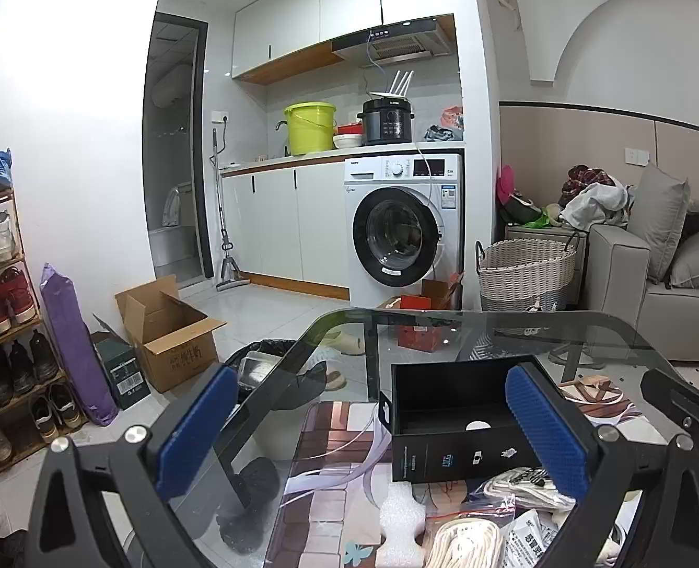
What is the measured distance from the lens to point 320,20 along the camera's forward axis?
5.005ft

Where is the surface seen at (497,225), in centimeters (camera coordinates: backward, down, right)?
(-145.5, -28.5, 73.0)

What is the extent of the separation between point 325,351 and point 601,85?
1997 millimetres

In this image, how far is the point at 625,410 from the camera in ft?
0.90

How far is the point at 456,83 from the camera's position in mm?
1611

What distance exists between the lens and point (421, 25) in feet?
4.25

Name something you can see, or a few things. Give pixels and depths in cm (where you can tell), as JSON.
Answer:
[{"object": "open black box", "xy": [453, 426]}, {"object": "glass bench", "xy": [532, 337]}, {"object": "printed mat", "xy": [333, 452], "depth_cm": 31.3}]

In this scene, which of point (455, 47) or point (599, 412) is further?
point (455, 47)

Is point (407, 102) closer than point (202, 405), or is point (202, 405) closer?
point (202, 405)

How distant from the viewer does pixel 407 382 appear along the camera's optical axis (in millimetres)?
350

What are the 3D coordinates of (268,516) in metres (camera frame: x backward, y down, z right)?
(-0.234, 0.214, -0.079)

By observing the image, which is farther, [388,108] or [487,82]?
[388,108]

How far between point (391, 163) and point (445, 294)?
657 mm

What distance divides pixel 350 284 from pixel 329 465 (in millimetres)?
1449

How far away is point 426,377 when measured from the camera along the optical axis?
1.139 feet

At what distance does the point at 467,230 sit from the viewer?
137.1 centimetres

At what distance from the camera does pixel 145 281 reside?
1.25 m

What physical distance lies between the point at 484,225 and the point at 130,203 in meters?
1.58
